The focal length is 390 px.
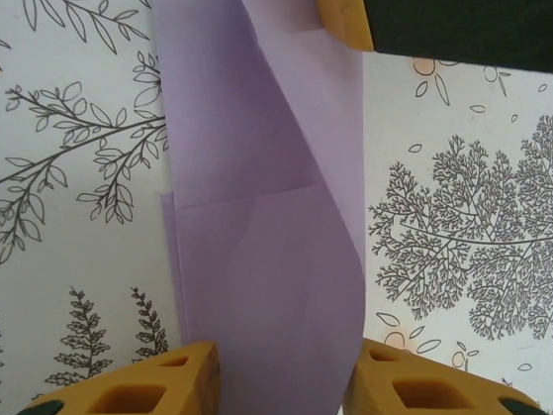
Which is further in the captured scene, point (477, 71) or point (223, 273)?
point (477, 71)

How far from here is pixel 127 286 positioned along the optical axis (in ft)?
0.29

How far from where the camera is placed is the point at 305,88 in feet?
0.33

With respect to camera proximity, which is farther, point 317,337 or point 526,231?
point 526,231

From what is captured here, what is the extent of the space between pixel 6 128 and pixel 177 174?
0.04 m

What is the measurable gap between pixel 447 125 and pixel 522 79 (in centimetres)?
4.4

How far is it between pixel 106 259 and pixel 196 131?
0.118ft

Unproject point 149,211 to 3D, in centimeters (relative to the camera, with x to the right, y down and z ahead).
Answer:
(-3.0, 0.1, 9.0)

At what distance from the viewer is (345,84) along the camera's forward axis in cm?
10.7

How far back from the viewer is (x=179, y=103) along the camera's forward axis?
9.2 cm

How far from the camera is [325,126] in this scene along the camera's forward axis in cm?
10.3

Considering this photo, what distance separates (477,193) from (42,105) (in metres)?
0.13

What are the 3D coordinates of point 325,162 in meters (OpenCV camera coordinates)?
(0.013, -0.012, 0.103)

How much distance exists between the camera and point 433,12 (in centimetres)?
5.7

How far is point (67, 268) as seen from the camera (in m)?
0.08

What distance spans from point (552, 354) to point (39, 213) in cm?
18.1

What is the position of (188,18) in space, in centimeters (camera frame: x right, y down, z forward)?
(-2.1, -4.5, 9.2)

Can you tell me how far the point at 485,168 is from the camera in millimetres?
137

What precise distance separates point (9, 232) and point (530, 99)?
0.17m

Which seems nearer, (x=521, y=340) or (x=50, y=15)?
(x=50, y=15)

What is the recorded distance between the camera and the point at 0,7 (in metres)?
0.08
